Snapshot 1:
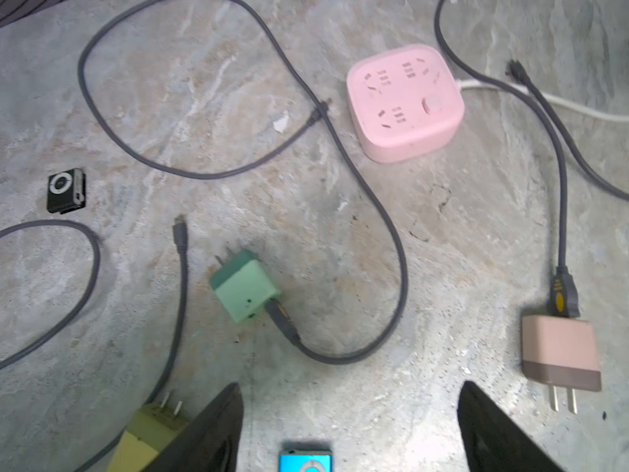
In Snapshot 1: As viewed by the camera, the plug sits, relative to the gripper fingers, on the right.
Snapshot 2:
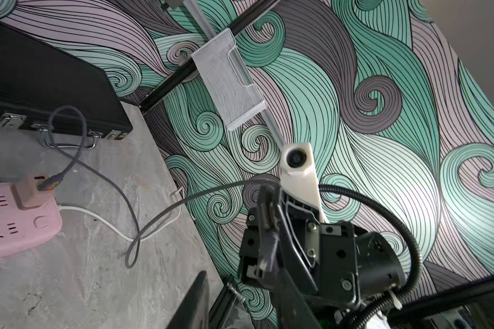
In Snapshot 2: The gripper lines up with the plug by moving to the left.
